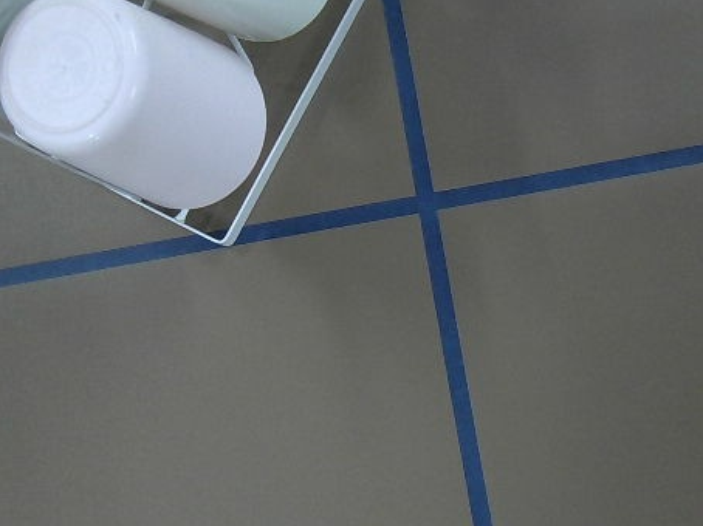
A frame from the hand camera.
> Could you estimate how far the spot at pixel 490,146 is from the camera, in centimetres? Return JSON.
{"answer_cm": 39.5}
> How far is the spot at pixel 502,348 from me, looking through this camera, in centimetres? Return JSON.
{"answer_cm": 38.4}
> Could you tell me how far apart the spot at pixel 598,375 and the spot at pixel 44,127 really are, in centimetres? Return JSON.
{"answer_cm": 28.6}
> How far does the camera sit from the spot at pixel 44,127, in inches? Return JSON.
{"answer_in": 9.9}
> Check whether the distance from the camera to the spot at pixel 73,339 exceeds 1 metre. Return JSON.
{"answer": false}
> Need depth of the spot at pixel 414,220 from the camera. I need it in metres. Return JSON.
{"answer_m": 0.397}
